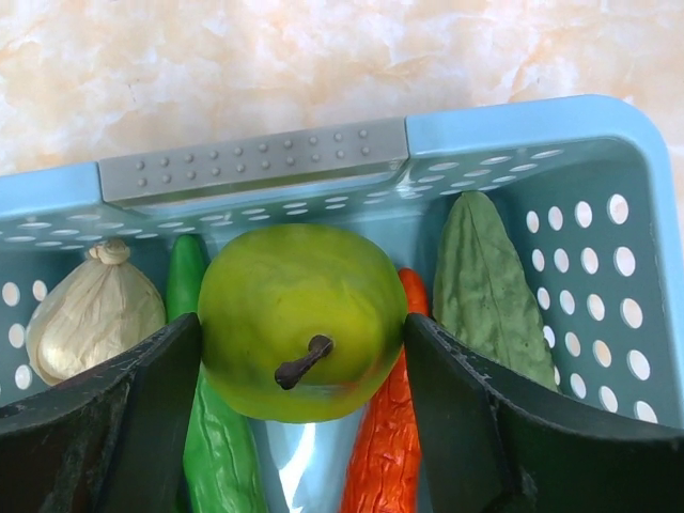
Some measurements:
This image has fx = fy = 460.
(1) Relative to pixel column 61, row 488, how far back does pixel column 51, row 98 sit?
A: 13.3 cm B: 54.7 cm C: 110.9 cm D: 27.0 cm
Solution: A
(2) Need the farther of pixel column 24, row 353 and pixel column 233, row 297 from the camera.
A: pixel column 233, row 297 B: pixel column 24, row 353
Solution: B
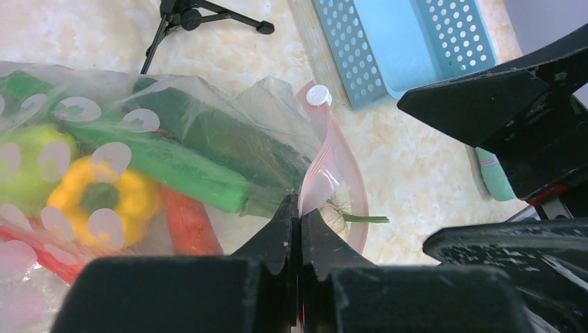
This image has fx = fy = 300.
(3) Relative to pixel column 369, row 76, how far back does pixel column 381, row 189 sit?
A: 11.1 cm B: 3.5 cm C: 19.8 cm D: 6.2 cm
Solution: D
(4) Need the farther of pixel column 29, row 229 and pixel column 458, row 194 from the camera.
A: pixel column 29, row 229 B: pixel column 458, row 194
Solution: B
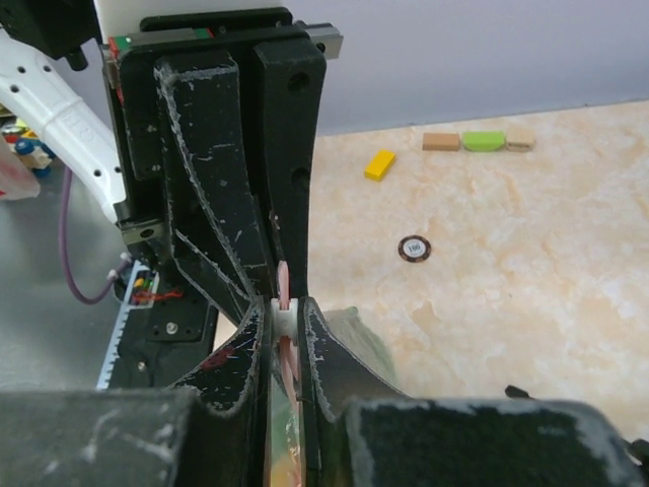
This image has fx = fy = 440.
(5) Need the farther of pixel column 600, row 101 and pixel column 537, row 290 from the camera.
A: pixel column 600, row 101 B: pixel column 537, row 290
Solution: A
